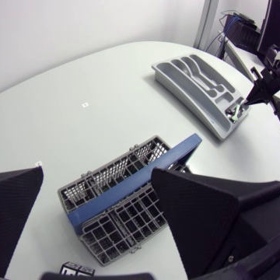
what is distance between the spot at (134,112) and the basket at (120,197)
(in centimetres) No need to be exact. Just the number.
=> 38
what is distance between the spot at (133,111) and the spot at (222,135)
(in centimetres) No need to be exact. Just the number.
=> 29
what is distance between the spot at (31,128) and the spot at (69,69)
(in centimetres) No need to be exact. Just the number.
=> 31
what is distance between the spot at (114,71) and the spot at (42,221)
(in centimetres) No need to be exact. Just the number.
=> 57
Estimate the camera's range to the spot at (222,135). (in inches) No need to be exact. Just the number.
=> 20
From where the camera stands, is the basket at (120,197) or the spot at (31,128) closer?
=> basket at (120,197)
